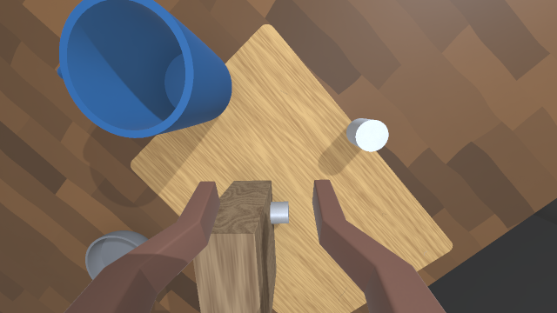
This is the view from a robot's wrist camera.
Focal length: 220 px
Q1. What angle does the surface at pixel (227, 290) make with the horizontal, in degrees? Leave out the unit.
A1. 0

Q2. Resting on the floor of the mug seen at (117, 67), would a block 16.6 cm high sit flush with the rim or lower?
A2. no

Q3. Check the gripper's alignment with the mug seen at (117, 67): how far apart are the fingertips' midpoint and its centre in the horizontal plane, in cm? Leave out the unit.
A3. 10.4

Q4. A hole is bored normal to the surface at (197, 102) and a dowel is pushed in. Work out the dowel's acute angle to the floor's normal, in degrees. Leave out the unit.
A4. 89

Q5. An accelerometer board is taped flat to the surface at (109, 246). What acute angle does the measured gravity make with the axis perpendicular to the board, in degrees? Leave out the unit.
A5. 0

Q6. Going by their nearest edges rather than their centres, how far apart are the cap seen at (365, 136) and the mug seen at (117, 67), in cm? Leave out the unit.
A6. 11.2

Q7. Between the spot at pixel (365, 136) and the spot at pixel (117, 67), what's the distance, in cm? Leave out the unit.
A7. 19.1

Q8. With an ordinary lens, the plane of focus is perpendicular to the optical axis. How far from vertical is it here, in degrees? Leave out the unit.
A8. 77

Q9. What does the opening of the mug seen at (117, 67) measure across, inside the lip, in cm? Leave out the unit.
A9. 6.8

